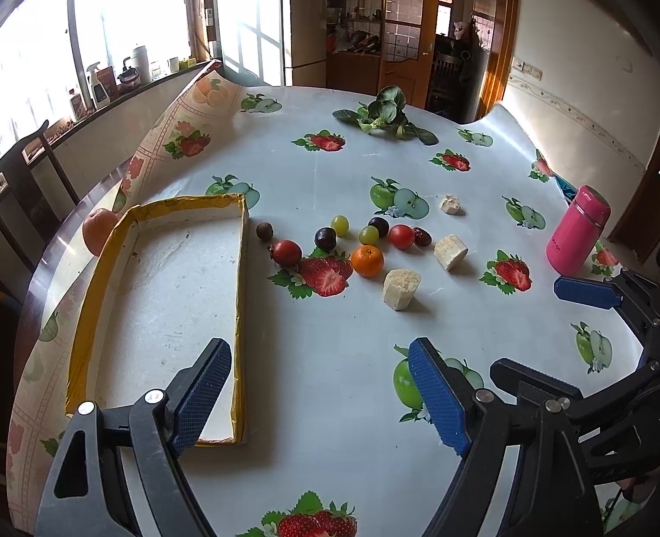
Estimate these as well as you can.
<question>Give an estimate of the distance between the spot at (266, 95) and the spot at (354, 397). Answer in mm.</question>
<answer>592 mm</answer>
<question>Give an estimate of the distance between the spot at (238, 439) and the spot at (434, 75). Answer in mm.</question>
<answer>3219 mm</answer>
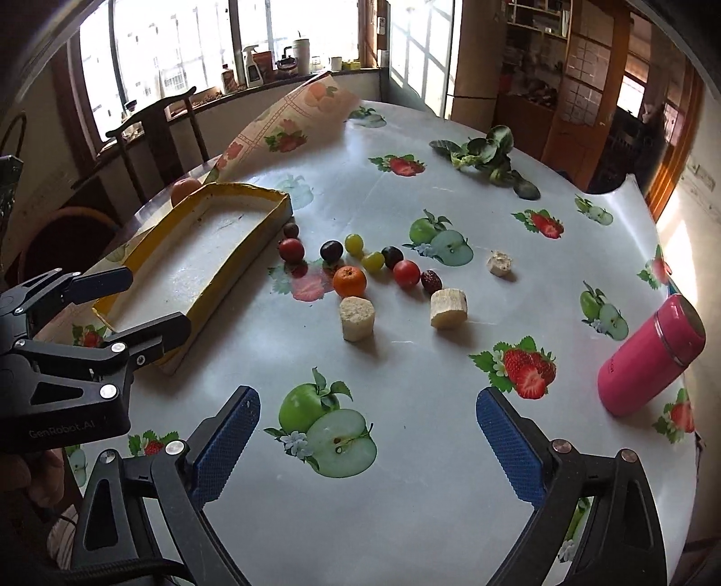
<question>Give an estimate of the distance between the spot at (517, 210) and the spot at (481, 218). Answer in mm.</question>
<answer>78 mm</answer>
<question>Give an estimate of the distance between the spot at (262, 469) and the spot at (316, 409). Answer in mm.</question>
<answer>71 mm</answer>
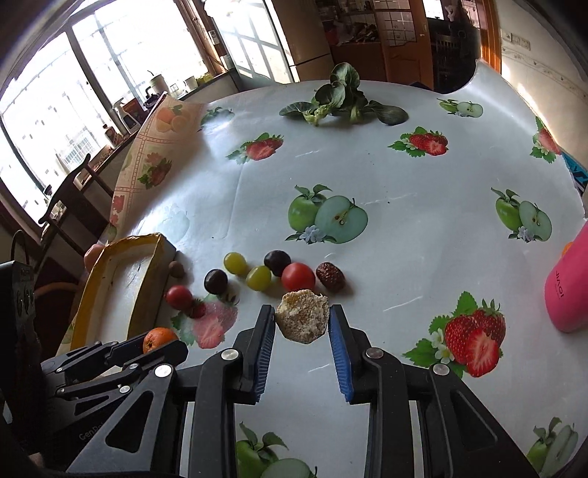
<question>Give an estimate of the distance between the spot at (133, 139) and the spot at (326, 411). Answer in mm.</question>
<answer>1494 mm</answer>
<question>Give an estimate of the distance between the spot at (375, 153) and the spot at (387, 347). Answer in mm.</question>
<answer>242 mm</answer>
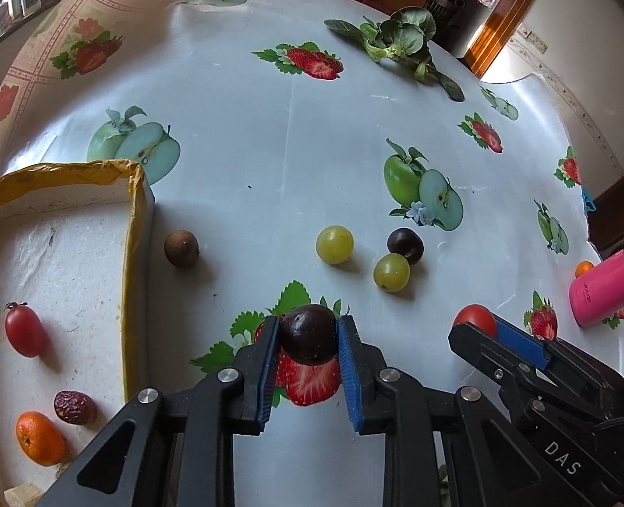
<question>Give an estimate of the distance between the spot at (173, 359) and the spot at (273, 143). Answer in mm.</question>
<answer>164 mm</answer>
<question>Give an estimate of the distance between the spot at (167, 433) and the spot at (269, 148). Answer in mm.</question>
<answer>187 mm</answer>
